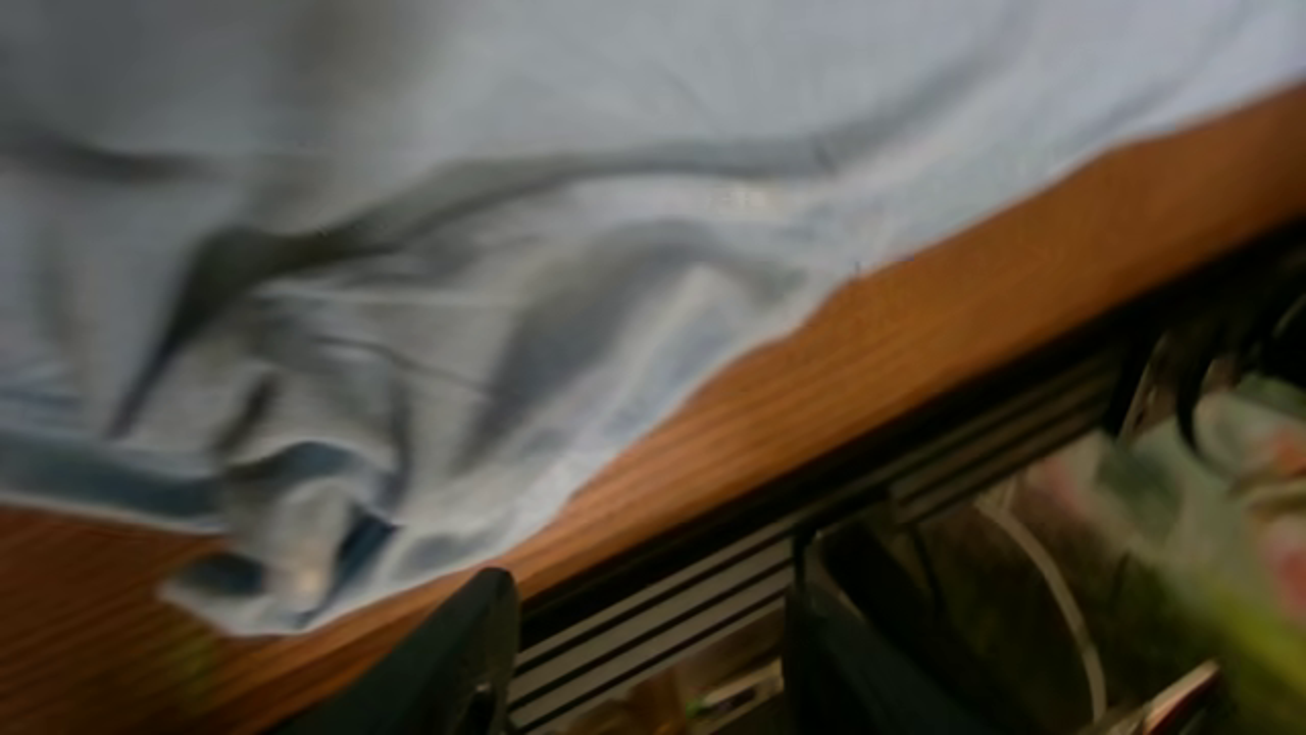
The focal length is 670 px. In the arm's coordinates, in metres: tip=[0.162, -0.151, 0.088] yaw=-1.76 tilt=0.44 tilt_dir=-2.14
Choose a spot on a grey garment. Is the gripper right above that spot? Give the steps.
Grey garment: at (405, 227)
Going straight down, the gripper lands at: (497, 288)
Offset right in the picture ≈ -0.019 m
Offset up in the picture ≈ 0.020 m
Picture right, in the arm's axes = (cos(yaw), sin(yaw)) = (cos(-1.76), sin(-1.76)) = (-0.188, -0.982)
Picture up, in the arm's axes = (-sin(yaw), cos(yaw)) = (0.982, -0.188)
Move = offset right × picture right + offset up × picture up = -0.019 × (-0.188, -0.982) + 0.020 × (0.982, -0.188) = (0.023, 0.015) m
New position = tip + move = (0.162, -0.151) + (0.023, 0.015) = (0.185, -0.136) m
Distance to move = √(0.023² + 0.015²) = 0.027 m
Lined up (within 0.02 m)? 0.027 ≥ 0.02, so no
